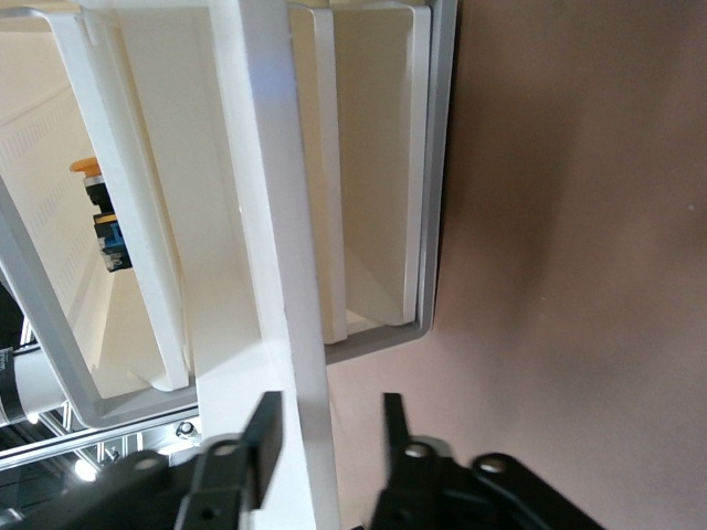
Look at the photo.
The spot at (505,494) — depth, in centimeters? 9.8
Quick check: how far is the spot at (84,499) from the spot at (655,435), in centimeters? 22.6
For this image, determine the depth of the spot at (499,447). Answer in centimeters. 32.5
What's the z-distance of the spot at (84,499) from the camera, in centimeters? 9.5
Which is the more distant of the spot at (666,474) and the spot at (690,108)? spot at (666,474)
